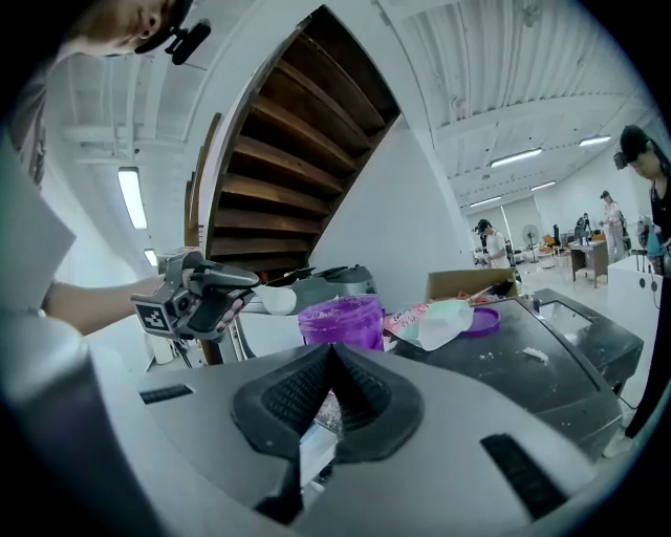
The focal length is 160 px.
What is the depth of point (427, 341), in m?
0.314
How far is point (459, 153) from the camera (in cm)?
202.8
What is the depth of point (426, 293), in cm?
93.9
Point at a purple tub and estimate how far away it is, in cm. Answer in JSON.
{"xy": [344, 319], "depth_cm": 23.8}
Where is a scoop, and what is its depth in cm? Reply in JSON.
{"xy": [278, 301], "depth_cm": 20.5}
